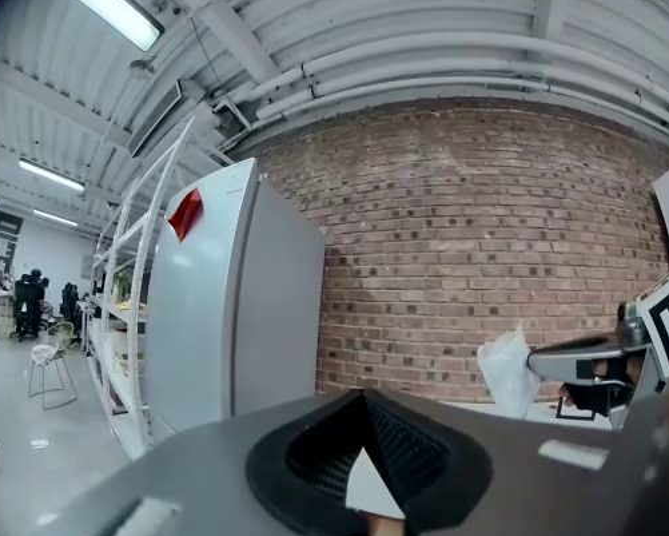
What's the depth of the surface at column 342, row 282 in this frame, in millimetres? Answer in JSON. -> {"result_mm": 1021}
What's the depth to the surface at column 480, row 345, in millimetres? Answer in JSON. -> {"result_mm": 680}
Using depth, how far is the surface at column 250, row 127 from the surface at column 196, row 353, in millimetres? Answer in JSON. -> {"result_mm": 1805}
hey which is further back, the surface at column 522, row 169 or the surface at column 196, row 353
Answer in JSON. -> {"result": "surface at column 522, row 169"}
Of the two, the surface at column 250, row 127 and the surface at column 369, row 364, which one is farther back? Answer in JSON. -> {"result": "surface at column 250, row 127"}
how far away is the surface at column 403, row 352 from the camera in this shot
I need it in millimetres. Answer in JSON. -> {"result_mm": 811}
